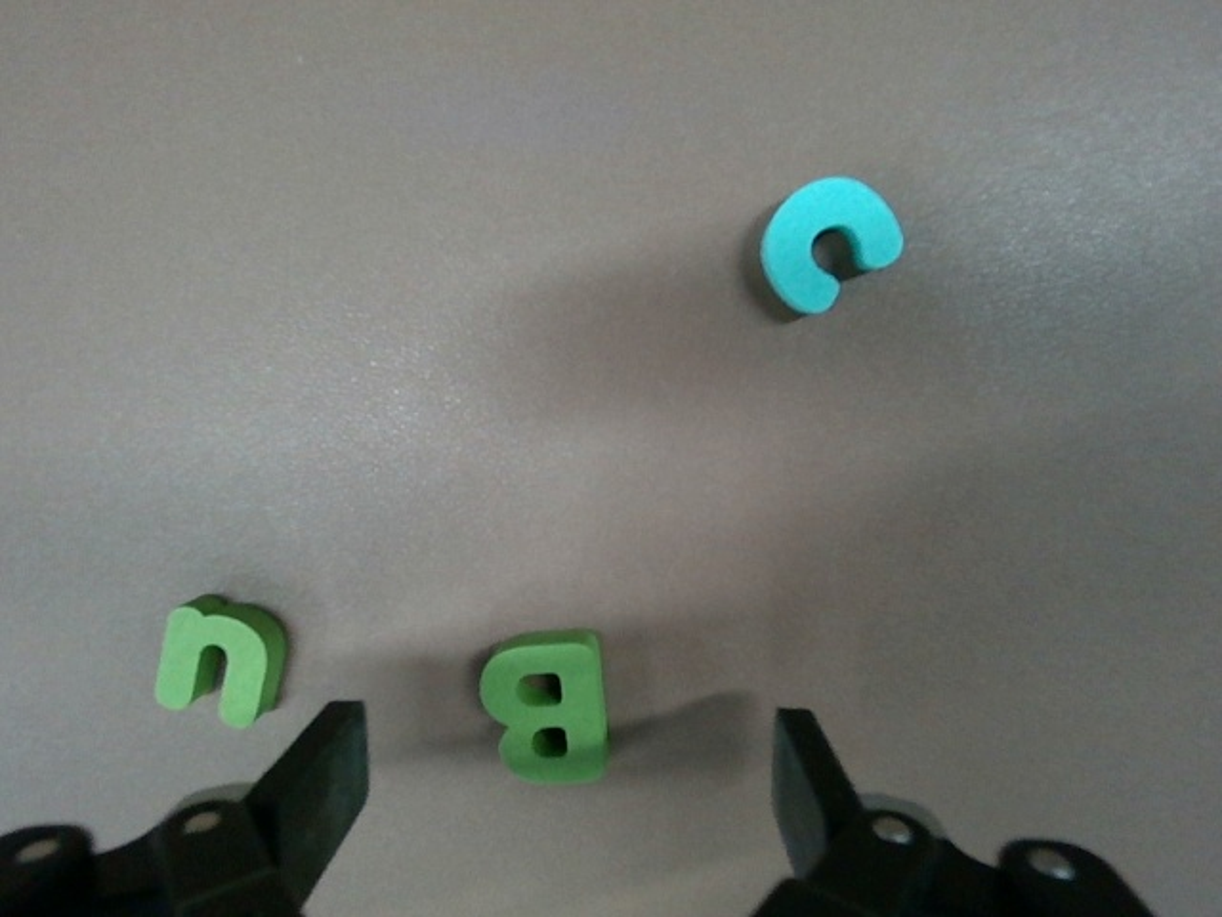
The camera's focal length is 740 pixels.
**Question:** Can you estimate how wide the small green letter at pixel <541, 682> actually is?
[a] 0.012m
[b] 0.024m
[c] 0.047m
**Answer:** b

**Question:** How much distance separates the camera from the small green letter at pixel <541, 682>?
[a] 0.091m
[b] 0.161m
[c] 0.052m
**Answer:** b

